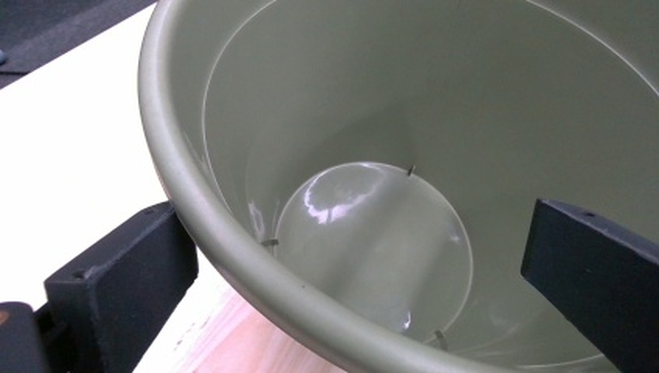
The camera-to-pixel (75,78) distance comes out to 13.9 inches.
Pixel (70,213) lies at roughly 10.9 inches from the camera.
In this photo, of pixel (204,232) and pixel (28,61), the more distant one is pixel (28,61).
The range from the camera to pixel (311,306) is 2.5 inches.
